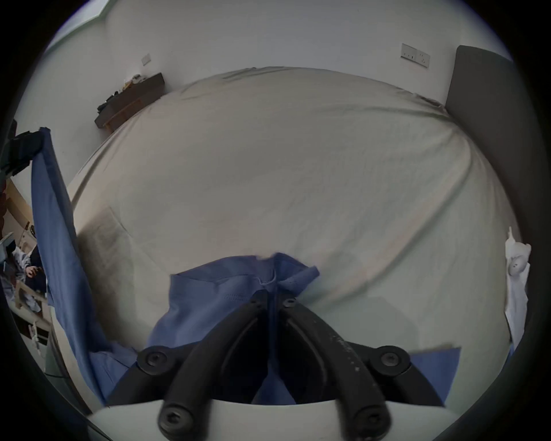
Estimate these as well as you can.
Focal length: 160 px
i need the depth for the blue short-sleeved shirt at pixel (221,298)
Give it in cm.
The blue short-sleeved shirt at pixel (221,298) sits about 11.1 cm away.
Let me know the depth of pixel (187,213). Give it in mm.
Pixel (187,213) sits about 161 mm away.
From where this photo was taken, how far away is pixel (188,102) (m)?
Looks like 0.442 m.
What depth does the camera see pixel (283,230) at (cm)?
I'd say 14.0 cm.
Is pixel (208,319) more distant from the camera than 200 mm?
No.
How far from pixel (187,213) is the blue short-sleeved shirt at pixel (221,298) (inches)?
Best guess: 3.9 in.
